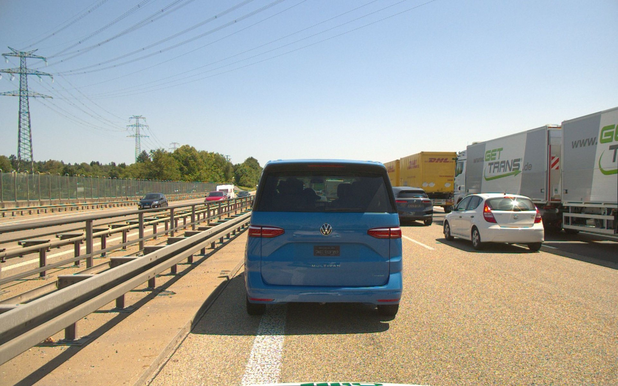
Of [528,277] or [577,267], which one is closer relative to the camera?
[528,277]

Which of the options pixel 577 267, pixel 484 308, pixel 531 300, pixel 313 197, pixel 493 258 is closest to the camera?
pixel 313 197

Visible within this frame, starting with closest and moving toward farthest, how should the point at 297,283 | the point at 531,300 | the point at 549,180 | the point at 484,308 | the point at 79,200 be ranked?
the point at 297,283 < the point at 484,308 < the point at 531,300 < the point at 549,180 < the point at 79,200

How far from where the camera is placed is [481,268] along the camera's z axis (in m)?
10.5

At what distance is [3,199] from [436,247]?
38927 millimetres

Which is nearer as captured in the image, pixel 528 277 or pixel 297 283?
pixel 297 283

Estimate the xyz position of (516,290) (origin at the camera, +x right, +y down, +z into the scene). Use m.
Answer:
(3.21, 1.51, 8.23)

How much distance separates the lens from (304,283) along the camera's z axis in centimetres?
563

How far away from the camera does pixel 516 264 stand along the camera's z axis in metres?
11.1

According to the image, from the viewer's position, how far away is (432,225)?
23.3m

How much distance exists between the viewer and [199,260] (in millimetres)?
10568

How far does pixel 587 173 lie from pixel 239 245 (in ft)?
32.8

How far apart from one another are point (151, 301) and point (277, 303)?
6.84 feet

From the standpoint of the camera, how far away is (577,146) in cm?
1537

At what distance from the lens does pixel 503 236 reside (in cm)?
1318

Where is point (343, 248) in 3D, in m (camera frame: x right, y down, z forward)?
(0.33, 0.61, 5.66)

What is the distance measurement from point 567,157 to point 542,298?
10.1 meters

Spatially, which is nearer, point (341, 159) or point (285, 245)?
point (285, 245)

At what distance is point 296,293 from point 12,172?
45.3m

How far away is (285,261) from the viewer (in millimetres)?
5619

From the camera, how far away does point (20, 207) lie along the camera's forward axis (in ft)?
143

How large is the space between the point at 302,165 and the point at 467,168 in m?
20.9

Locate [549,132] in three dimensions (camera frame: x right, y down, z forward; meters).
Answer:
(7.78, -1.80, 17.16)
